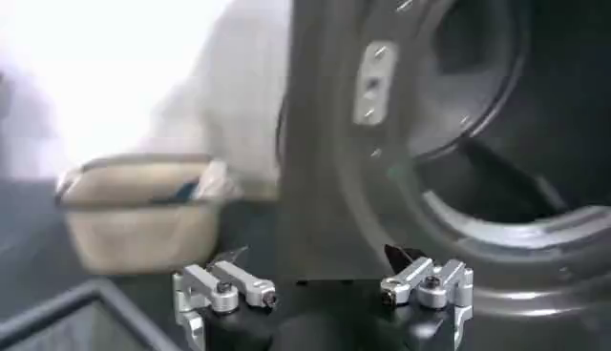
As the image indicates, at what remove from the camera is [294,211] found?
15.18 inches
